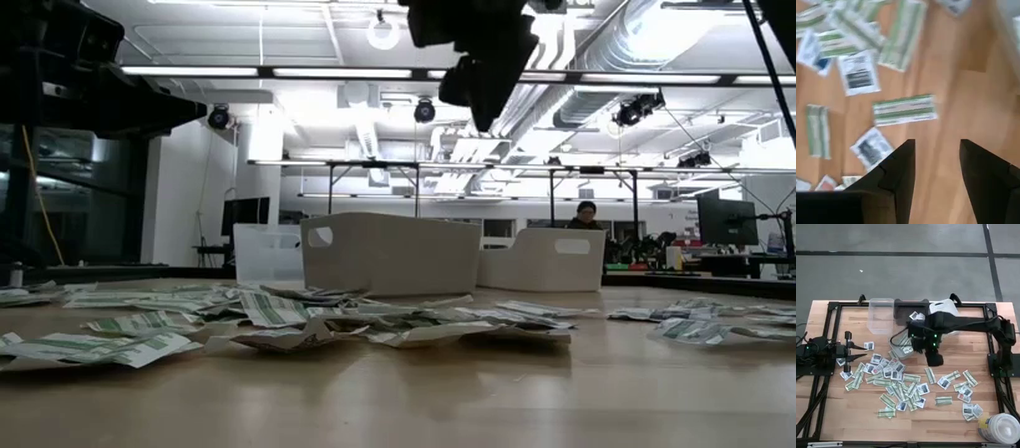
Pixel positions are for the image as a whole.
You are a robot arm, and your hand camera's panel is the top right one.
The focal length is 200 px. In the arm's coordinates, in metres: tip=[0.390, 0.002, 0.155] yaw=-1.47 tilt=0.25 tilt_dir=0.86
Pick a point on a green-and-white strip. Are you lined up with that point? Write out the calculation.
Green-and-white strip: at (904, 110)
Going straight down, the gripper lands at: (950, 105)
Offset right in the image ≈ -0.062 m
Offset up in the image ≈ -0.009 m
Image right, in the arm's axes = (cos(yaw), sin(yaw)) = (cos(-1.47), sin(-1.47)) = (0.101, -0.995)
Image up, in the arm's axes = (-sin(yaw), cos(yaw)) = (0.995, 0.101)
Move = offset right × image right + offset up × image up = -0.062 × (0.101, -0.995) + (-0.009) × (0.995, 0.101) = (-0.015, 0.061) m
New position = tip + move = (0.390, 0.002) + (-0.015, 0.061) = (0.375, 0.063) m
Distance to move = √((-0.015)² + 0.061²) = 0.063 m
Lined up (within 0.02 m)? 0.063 ≥ 0.02, so no
